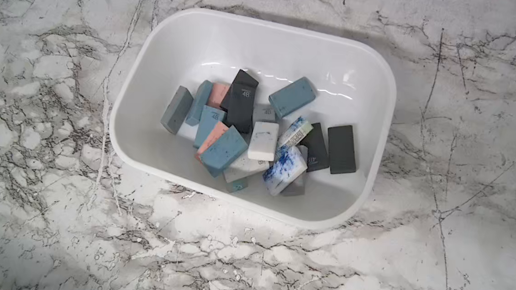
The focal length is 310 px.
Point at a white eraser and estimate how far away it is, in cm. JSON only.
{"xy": [265, 135], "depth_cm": 30.3}
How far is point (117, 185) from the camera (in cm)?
34.7
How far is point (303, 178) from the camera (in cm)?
29.8
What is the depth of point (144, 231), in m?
0.327
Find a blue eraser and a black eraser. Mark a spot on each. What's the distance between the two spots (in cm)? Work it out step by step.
Blue eraser: pixel (295, 96), depth ≈ 32.7 cm
Black eraser: pixel (340, 134), depth ≈ 31.4 cm
Gap across the image ≈ 6.1 cm
Depth gap = 32.7 - 31.4 = 1.3 cm
Total distance = √(gap across the image² + depth gap²) = √(6.1² + 1.3²) = 6.2 cm
